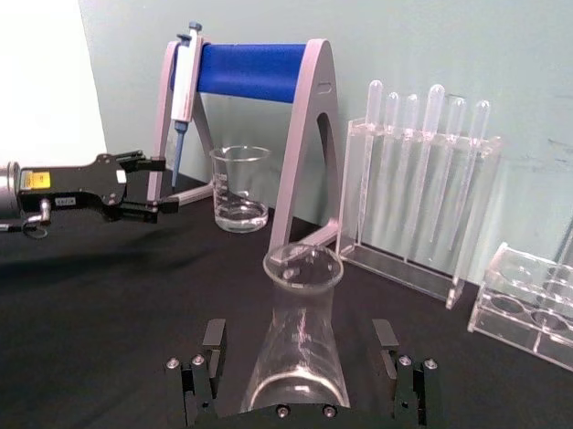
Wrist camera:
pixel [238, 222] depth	0.552 m.
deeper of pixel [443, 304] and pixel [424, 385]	Pixel [443, 304].
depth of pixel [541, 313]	0.366 m.
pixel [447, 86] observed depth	0.404 m.
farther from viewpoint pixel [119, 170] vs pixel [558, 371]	Pixel [119, 170].
